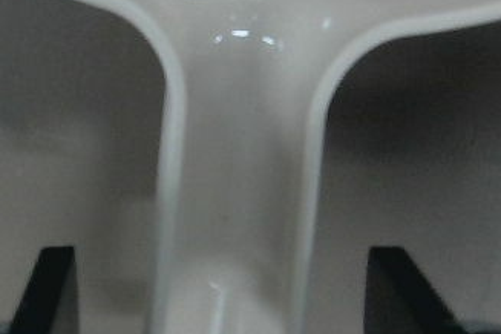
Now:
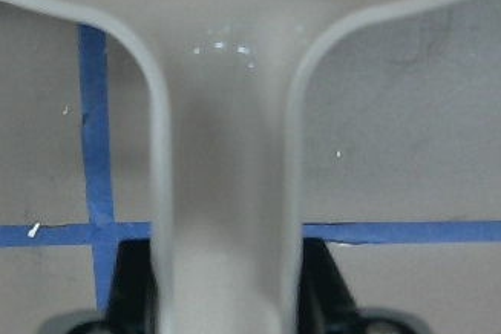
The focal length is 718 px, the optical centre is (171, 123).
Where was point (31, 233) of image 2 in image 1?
out of view
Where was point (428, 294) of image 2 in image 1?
out of view
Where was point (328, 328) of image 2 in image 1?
on the gripper
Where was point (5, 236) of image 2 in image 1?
out of view
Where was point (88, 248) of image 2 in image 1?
out of view
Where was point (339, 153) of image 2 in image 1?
out of view
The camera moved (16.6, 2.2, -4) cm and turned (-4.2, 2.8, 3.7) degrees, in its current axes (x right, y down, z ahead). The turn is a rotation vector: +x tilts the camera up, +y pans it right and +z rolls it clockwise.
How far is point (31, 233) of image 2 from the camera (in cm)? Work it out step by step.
In image 1: out of view, so can't triangulate
Depth by eye ≈ 28.4 cm
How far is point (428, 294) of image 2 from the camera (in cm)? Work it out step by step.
In image 1: out of view, so can't triangulate
Depth by eye ≈ 30.1 cm
